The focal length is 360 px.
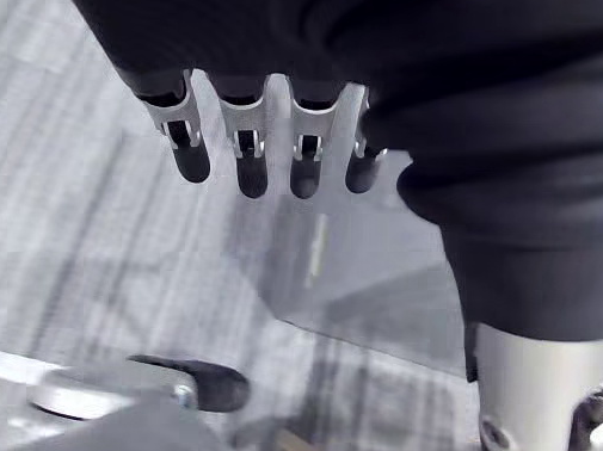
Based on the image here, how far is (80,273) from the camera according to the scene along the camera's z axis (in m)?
0.551

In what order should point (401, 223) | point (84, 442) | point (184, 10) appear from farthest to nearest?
1. point (401, 223)
2. point (84, 442)
3. point (184, 10)

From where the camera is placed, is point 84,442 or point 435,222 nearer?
point 435,222

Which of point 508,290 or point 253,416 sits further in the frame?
point 253,416

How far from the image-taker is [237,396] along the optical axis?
533mm

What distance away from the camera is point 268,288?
61.1 cm

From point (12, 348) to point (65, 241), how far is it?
0.158 meters

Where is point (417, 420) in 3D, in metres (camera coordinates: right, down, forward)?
(0.202, 0.342, 0.606)

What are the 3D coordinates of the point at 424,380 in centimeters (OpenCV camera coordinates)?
(22.4, 28.2, 63.3)

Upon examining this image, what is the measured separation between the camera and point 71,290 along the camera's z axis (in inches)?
21.29

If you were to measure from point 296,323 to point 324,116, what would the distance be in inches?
20.47

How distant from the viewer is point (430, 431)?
605 mm

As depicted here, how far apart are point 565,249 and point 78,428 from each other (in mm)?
231

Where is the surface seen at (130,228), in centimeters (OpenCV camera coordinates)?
(-26.8, 0.6, 58.7)

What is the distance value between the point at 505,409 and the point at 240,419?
52.4 cm

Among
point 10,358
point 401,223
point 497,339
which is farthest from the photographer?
point 10,358

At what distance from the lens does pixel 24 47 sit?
63.8 cm

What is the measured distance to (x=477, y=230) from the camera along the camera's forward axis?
6.9 centimetres

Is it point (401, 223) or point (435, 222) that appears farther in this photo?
point (401, 223)

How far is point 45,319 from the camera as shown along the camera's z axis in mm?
522

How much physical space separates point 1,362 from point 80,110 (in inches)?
15.54

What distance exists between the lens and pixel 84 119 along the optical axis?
62.4cm

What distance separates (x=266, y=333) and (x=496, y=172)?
56.7cm
